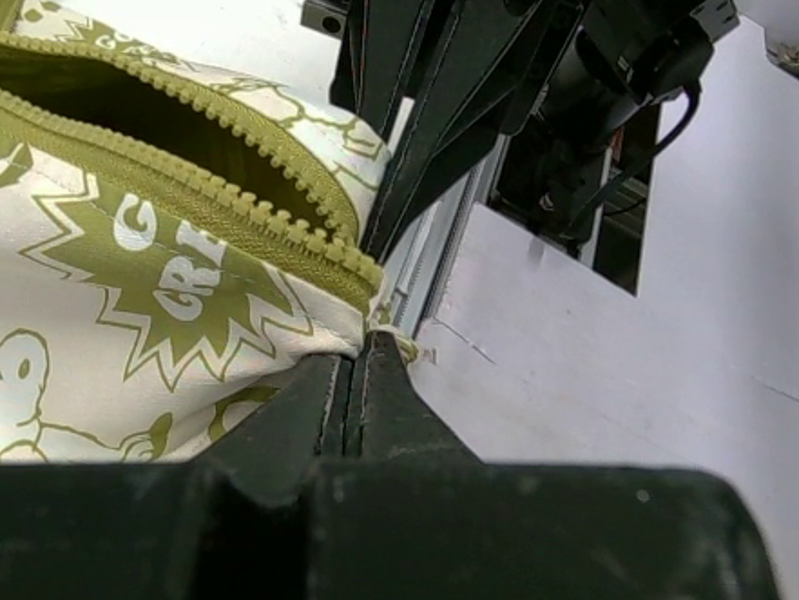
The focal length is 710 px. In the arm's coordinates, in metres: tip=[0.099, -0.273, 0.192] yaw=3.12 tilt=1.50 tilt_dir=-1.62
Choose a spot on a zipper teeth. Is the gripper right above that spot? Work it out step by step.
Zipper teeth: pixel (221, 194)
Where the gripper would land: (361, 346)
Offset right in the picture ≈ -0.034 m
Offset up in the picture ≈ 0.015 m
Picture right, in the arm's axes = (cos(yaw), sin(yaw)) = (cos(3.12), sin(3.12)) = (-1.000, 0.022)
Picture up, in the arm's axes = (-sin(yaw), cos(yaw)) = (-0.022, -1.000)
Move = offset right × picture right + offset up × picture up = -0.034 × (-1.000, 0.022) + 0.015 × (-0.022, -1.000) = (0.034, -0.016) m
New position = tip + move = (0.099, -0.273) + (0.034, -0.016) = (0.133, -0.289) m
Distance to move = √(0.034² + (-0.016)²) = 0.038 m
Lined up (within 0.02 m)? 0.038 ≥ 0.02, so no
